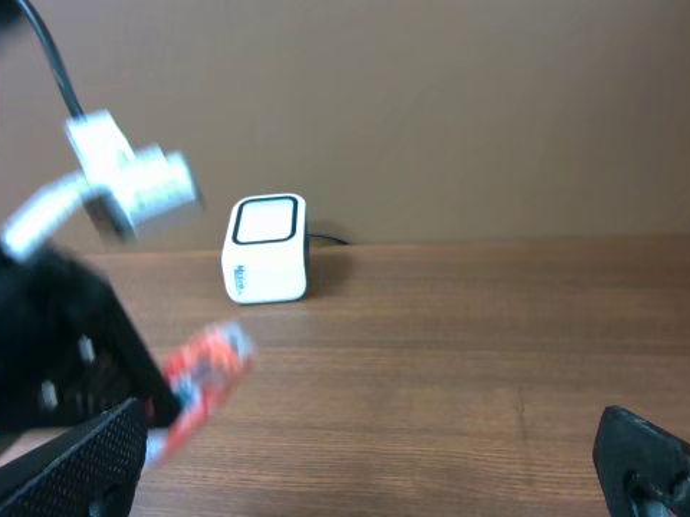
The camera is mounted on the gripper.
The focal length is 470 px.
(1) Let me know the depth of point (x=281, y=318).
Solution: 49.5 cm
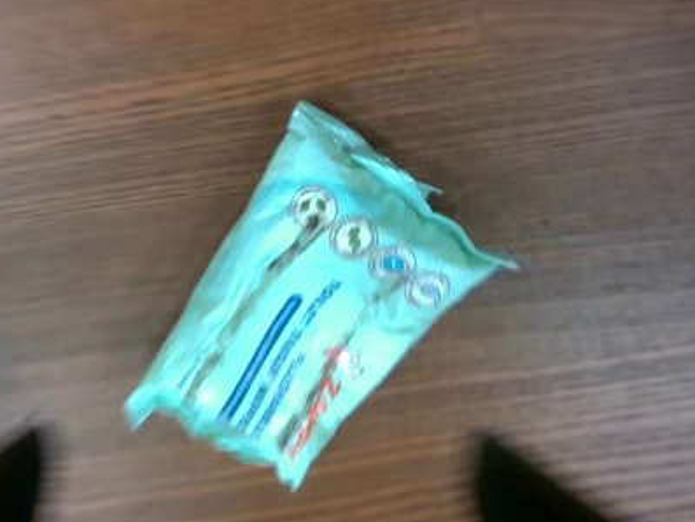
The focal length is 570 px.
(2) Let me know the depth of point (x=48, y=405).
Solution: 21.3 cm
